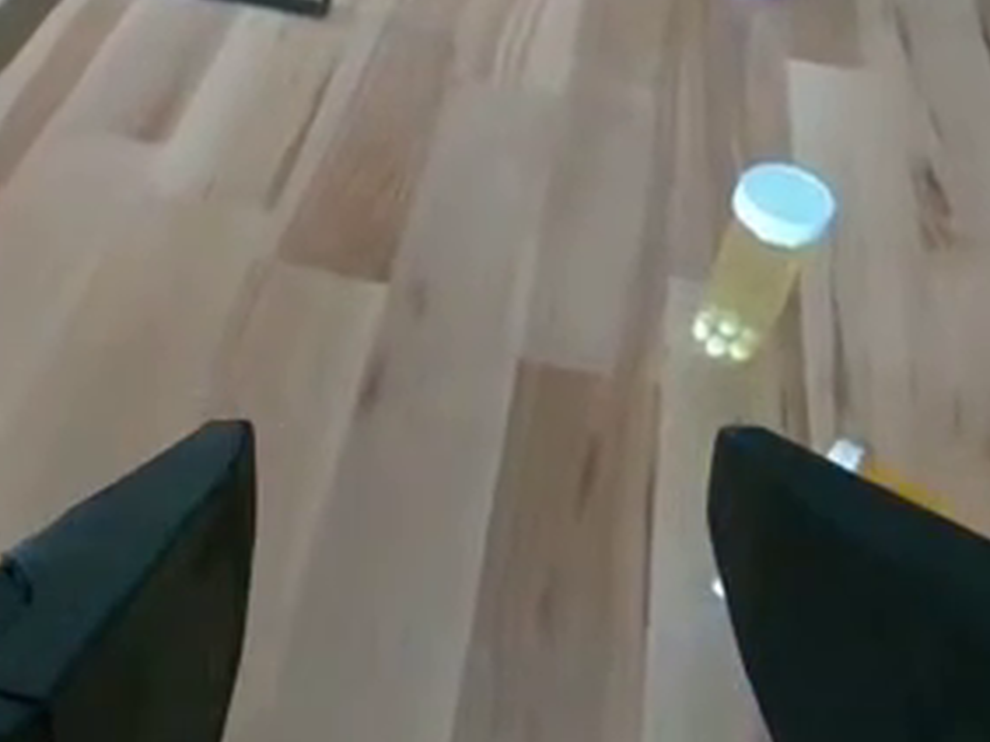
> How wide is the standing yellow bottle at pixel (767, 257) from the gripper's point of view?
0.9 in.
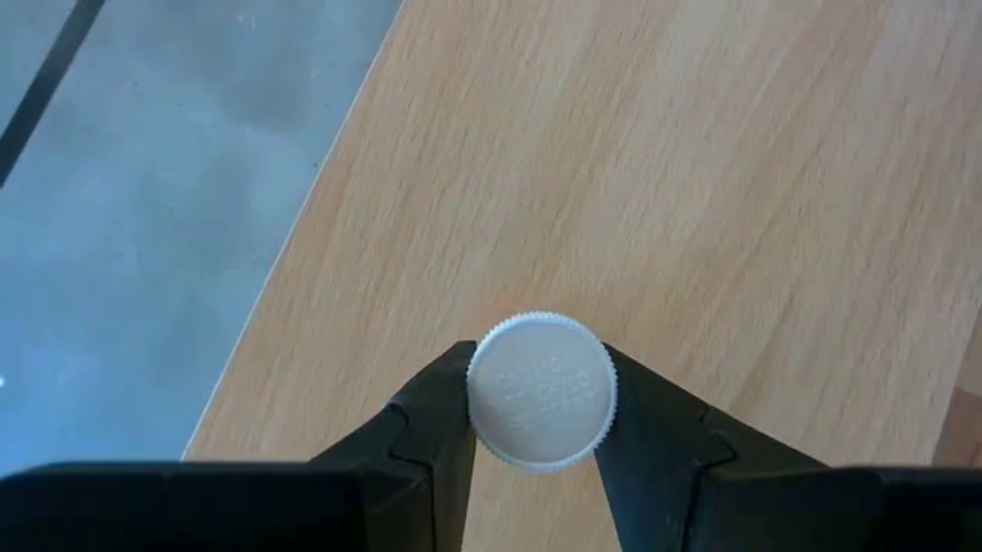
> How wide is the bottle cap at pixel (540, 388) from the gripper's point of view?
0.9 in.
